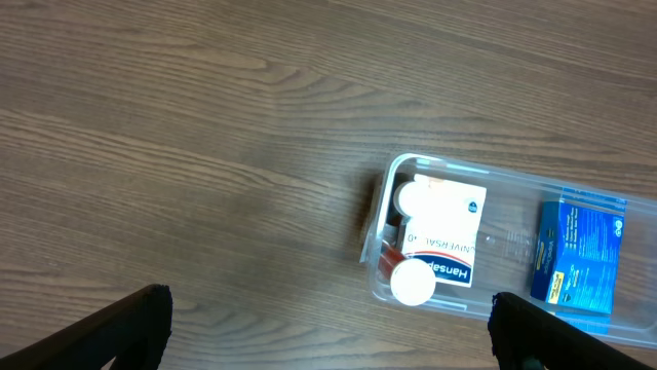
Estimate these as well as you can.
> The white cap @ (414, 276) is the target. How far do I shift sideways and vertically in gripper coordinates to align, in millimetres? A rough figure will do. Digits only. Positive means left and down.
[-62, 95]
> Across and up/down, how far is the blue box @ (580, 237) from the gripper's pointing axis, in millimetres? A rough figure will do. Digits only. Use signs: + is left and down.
[-276, 139]
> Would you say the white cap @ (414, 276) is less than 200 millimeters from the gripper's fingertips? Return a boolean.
true
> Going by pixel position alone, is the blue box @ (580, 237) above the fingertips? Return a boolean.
true
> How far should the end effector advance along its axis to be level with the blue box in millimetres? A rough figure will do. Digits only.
232
